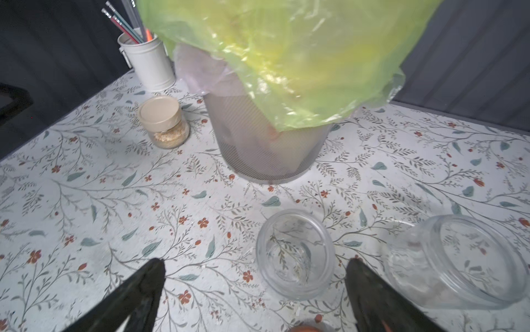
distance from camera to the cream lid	13.9 inches.
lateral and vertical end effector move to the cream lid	7.4 inches to the left; 0.3 inches up.
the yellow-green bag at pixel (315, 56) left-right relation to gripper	Right.
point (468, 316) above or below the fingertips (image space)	Below.
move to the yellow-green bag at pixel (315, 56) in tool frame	1.5 inches to the right; 3.6 inches up; 3.2 inches forward.
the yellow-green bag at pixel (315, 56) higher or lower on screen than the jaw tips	Higher.
